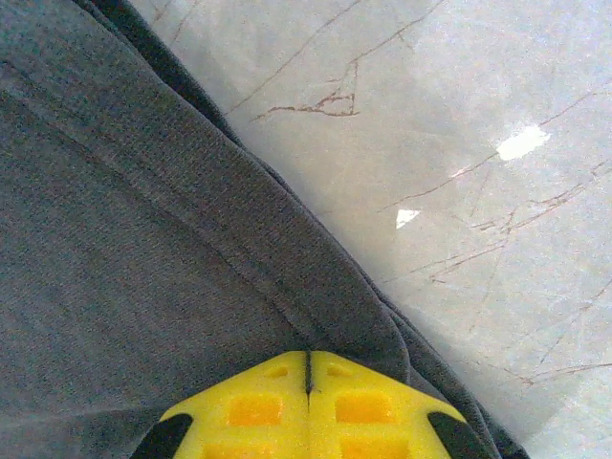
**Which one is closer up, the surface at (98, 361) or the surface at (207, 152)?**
The surface at (207, 152).

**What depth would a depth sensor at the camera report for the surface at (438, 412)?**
About 6.2 cm.

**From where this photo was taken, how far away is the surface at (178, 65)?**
About 7.3 cm.

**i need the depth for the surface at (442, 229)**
About 8.8 cm.

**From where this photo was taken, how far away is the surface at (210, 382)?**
About 10.2 cm.

